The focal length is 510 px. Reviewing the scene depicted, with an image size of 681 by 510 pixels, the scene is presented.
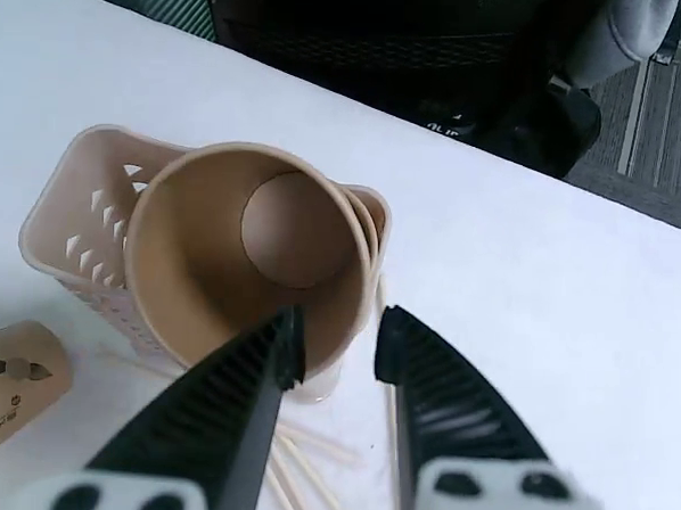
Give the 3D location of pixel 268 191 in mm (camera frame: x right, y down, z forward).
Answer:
(-30, -26, 214)

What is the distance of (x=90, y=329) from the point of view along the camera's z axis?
35.1 cm

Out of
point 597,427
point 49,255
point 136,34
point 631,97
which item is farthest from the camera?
point 631,97

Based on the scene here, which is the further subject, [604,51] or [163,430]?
[604,51]

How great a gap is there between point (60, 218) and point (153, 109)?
9.41 inches

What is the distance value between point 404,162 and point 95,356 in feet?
0.898

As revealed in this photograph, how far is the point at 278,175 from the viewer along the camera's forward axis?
0.209m

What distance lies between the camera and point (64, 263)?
0.226 meters

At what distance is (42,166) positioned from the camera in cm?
40.3

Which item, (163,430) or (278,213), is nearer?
(163,430)

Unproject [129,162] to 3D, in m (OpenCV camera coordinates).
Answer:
(-0.099, -0.043, 0.242)

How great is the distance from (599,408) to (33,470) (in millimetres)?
368

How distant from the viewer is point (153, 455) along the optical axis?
8.5 cm

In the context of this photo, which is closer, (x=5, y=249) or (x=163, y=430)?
(x=163, y=430)

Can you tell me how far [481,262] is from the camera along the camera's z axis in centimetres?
39.2

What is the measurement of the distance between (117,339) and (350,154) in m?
0.226

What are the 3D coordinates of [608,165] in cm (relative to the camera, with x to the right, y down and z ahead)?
(63.7, -21.2, 122.5)

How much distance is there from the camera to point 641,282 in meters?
0.394

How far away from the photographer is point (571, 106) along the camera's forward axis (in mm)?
662

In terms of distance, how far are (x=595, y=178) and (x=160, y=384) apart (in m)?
1.156

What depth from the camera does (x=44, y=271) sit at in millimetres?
209

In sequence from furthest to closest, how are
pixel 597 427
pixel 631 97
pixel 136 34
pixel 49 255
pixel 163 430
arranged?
pixel 631 97, pixel 136 34, pixel 597 427, pixel 49 255, pixel 163 430
